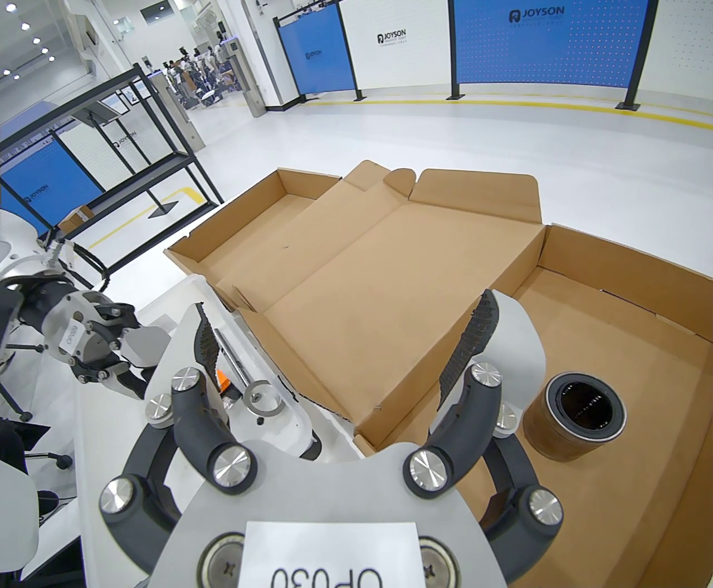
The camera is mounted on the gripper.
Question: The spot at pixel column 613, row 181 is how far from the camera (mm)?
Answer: 1267 mm

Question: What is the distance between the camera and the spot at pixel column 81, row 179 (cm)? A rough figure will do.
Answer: 339 cm

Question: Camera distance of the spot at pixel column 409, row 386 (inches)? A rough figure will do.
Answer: 10 in

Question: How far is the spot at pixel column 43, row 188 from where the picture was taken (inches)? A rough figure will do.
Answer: 125 in

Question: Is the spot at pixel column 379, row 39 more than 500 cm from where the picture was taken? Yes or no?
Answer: No

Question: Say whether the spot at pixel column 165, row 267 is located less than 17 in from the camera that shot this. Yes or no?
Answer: No

